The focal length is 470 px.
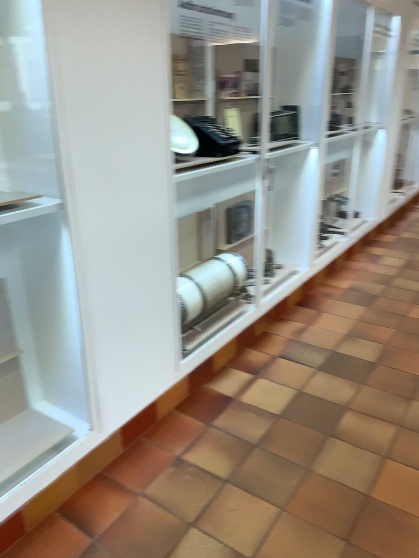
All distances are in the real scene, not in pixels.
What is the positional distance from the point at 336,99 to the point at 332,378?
1.96 meters

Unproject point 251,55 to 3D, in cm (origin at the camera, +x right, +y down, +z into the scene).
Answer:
(30, -158, 328)

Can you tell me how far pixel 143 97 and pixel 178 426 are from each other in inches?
58.4

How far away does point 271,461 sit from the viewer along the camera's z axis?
2020 mm

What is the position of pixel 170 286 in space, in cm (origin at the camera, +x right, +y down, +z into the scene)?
(-18, 3, 215)

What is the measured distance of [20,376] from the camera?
2.03 m

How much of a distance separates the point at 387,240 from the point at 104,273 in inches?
153

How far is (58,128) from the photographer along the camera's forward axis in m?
1.58

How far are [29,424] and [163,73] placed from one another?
5.04ft

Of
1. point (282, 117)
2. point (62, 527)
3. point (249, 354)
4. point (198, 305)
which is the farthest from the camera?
point (282, 117)

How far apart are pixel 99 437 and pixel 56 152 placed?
119 centimetres

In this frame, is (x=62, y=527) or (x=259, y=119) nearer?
(x=62, y=527)

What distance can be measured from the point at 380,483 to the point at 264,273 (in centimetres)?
197

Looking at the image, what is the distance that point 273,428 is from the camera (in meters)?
2.22

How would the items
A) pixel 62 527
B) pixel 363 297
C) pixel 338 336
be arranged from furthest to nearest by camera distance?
pixel 363 297
pixel 338 336
pixel 62 527

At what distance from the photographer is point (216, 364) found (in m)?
2.74

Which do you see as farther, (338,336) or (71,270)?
(338,336)

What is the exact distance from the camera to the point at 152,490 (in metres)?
1.88

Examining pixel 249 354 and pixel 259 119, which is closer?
pixel 249 354

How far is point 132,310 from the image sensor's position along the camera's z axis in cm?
200

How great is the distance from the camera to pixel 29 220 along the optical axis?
1772 mm

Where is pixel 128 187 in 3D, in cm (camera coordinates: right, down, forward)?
(-32, -36, 185)

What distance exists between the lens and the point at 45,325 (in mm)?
1948
